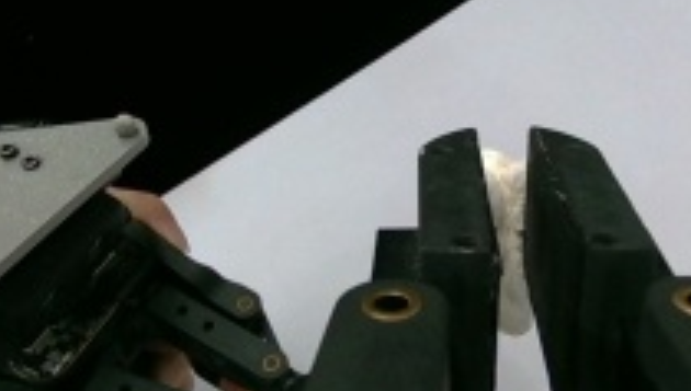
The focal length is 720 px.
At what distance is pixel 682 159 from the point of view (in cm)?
30.0

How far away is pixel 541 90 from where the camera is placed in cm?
39.1

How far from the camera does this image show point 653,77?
0.348m

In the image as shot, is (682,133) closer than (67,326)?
No

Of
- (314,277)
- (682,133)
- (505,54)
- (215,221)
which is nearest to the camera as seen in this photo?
(682,133)

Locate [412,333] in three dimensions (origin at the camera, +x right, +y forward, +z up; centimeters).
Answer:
(0.7, 6.7, -1.3)

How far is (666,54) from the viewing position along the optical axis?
13.96 inches

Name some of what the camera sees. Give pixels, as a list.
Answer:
- white cotton tuft [508,228]

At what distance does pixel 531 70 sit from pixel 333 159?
13.3 cm

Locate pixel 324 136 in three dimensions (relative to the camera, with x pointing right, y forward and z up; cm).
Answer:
(-1.2, 47.6, 4.0)

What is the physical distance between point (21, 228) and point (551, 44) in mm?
332

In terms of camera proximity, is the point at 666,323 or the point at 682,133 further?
the point at 682,133

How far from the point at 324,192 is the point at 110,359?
23.9 centimetres

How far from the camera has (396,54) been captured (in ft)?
1.677

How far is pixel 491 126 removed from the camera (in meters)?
0.390

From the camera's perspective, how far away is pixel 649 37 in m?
0.373

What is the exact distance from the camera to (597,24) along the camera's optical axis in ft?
1.337

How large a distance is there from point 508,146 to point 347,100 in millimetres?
159
